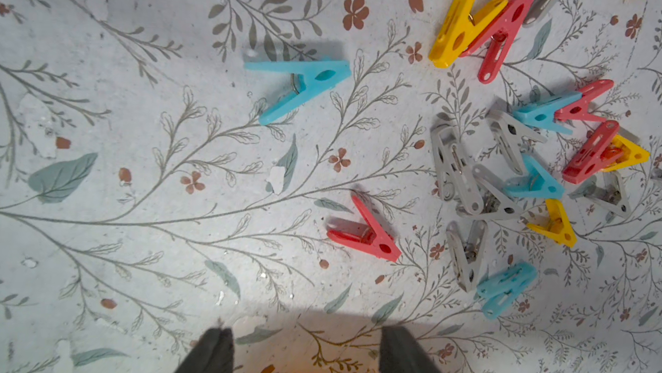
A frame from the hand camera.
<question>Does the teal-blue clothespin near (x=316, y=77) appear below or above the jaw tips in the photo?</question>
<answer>above</answer>
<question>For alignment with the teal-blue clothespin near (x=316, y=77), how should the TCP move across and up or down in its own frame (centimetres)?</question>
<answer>0.1 right, 4.4 up</answer>
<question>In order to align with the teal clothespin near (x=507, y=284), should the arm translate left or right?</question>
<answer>right</answer>
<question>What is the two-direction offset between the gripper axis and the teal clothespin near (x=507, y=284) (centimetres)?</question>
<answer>16.5 right, 13.0 down</answer>
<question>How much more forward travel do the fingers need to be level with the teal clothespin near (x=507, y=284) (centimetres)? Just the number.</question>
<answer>14.3</answer>
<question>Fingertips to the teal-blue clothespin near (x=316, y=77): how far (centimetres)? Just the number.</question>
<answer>12.0</answer>
